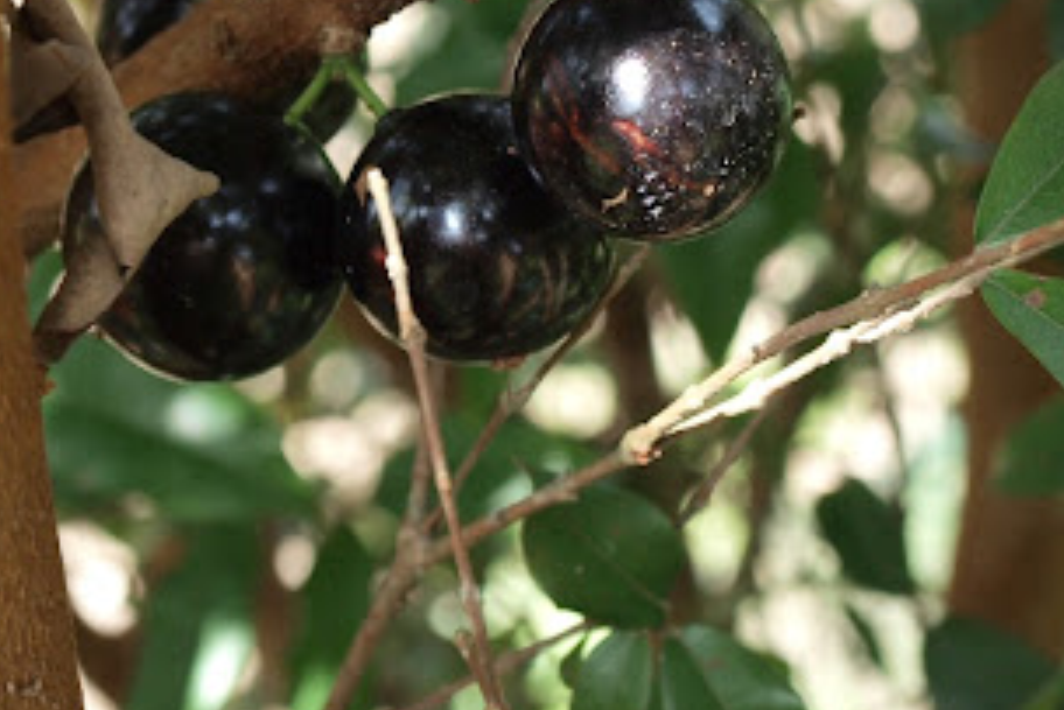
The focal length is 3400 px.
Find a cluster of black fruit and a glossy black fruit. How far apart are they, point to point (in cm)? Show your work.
Cluster of black fruit: at (449, 166), depth ≈ 31.8 cm
Glossy black fruit: at (232, 246), depth ≈ 31.6 cm
Difference in the image plane ≈ 2.1 cm
Depth difference = 31.8 − 31.6 = 0.2 cm
Straight-line distance = √(difference in the image plane² + depth difference²) = √(2.1² + 0.2²) = 2.1 cm
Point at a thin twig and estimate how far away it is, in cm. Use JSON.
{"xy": [467, 575], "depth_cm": 28.2}
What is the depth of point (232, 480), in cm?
40.7
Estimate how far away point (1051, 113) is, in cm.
29.6
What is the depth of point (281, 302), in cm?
32.3
